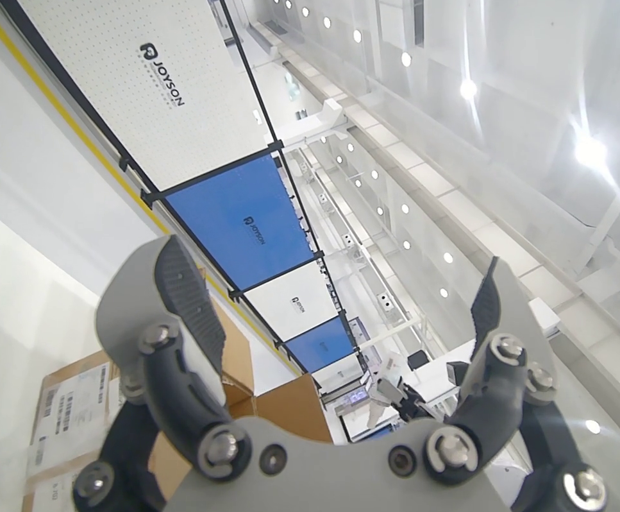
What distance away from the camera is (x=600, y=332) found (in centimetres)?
448.7

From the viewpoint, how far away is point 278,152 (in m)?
2.56

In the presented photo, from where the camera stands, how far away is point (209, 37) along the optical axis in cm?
189.1

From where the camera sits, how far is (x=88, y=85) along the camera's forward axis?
74.96 inches

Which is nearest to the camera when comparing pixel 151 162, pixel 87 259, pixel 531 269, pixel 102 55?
pixel 87 259

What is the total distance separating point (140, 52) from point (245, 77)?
64.9cm

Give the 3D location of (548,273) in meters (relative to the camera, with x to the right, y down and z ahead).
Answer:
(4.461, 0.332, 5.311)

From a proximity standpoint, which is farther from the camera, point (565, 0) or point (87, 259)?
point (565, 0)

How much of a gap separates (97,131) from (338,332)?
12.222ft

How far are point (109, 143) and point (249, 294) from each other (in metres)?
2.00

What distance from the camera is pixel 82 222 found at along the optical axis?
1655 mm

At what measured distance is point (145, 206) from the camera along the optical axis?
8.035ft

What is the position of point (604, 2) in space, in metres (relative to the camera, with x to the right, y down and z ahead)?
(3.362, -2.925, 2.788)

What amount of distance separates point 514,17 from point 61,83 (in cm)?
537.6

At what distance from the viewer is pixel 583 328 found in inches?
181.73

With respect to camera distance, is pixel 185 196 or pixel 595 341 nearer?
pixel 185 196

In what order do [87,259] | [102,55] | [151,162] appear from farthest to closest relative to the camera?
1. [151,162]
2. [102,55]
3. [87,259]

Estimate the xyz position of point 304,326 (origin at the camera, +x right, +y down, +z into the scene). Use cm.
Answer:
(-6.5, 98.7, 436.7)

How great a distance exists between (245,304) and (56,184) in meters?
2.38

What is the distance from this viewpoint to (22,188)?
1355 mm

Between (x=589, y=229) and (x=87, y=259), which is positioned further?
(x=589, y=229)

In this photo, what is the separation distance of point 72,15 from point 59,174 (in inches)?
36.20

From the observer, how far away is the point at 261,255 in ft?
10.75
